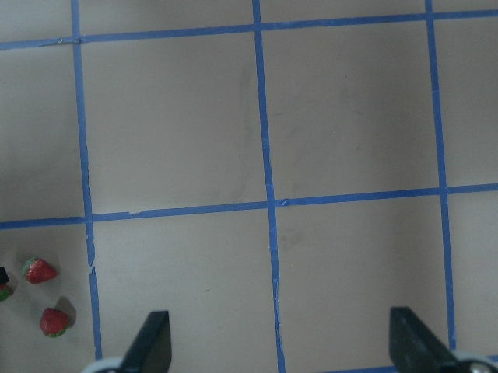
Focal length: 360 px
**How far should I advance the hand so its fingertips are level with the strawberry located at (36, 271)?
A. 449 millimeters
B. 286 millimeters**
B.

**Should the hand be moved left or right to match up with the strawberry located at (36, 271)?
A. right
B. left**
B.

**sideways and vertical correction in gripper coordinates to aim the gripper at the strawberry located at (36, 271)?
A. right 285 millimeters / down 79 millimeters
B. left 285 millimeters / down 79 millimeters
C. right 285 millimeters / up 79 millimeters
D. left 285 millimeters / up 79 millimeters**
B.

